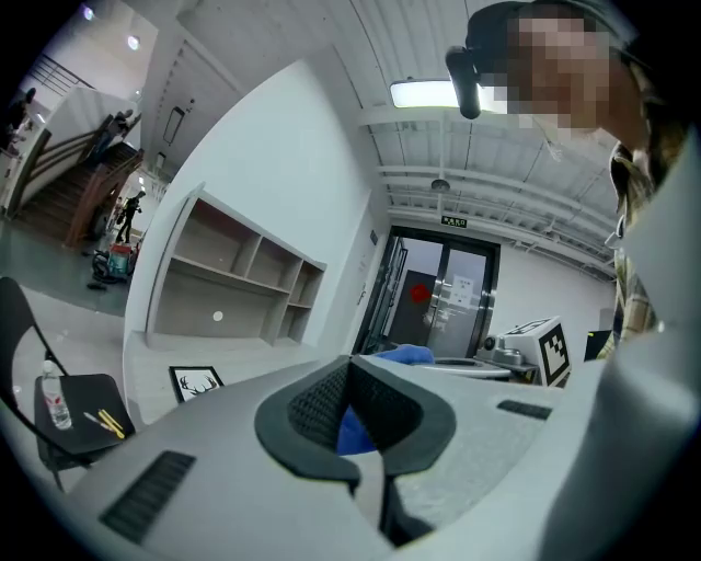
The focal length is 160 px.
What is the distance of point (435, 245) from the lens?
278.8cm

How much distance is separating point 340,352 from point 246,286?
1.857m

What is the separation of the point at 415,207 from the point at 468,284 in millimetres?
1546

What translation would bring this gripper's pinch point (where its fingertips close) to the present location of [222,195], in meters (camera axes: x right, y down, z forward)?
(-0.568, -0.421, 0.457)

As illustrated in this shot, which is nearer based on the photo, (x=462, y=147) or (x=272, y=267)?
(x=272, y=267)

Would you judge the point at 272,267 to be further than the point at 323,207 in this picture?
No

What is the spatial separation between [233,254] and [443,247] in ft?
9.866

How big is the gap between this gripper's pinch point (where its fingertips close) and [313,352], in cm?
106.7

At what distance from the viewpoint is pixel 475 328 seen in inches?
84.72

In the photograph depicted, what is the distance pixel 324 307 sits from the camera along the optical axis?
156.1 centimetres

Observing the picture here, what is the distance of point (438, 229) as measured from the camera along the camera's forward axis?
264.7 centimetres

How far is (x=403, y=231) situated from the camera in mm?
3006

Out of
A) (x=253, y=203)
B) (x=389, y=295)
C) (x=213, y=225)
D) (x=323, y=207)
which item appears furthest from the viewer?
(x=389, y=295)

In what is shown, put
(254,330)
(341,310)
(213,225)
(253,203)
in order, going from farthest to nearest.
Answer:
(341,310)
(254,330)
(253,203)
(213,225)

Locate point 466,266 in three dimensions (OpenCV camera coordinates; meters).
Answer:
(1.951, -0.216, 2.472)

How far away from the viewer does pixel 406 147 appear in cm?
157.5

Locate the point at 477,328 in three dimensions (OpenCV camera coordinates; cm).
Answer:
(195.3, 75.8, 214.5)

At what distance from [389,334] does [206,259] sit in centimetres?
274.4

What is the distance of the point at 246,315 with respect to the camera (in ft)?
2.710

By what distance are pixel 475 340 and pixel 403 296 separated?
54.59 inches

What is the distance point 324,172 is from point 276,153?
0.451 meters

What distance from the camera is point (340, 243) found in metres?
1.542

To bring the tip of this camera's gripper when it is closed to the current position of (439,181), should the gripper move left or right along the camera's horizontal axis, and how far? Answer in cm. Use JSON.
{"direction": "right", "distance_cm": 91.6}

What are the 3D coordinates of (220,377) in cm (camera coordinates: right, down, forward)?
(-43.9, 33.1, 42.0)

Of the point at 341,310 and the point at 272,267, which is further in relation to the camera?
the point at 341,310

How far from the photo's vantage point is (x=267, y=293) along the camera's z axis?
0.917m

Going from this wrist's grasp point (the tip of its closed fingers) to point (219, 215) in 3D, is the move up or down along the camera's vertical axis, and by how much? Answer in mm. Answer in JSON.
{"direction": "up", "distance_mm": 316}
